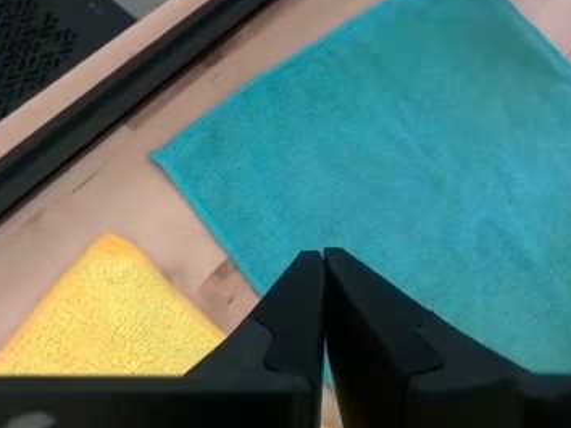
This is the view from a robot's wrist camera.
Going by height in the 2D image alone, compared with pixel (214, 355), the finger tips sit higher.
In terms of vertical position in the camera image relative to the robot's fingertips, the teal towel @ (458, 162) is further up.
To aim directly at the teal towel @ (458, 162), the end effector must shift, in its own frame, down.
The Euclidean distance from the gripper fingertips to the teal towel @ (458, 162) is 24.9 cm.
